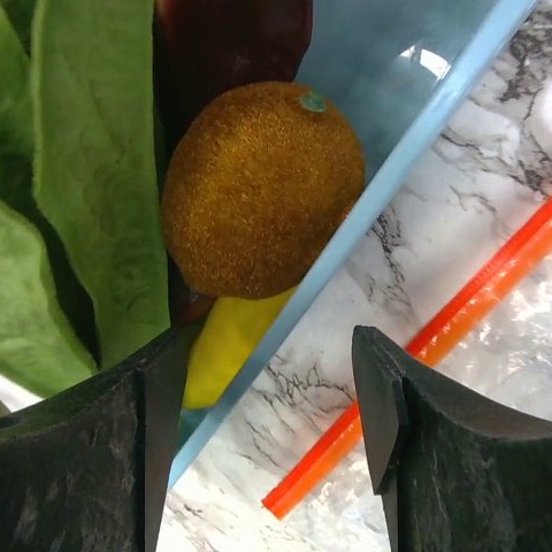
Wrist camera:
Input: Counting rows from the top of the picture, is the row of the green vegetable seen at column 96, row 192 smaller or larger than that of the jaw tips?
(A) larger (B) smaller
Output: B
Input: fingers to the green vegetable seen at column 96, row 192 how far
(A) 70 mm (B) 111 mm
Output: A
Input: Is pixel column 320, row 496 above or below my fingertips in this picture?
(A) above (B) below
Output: B
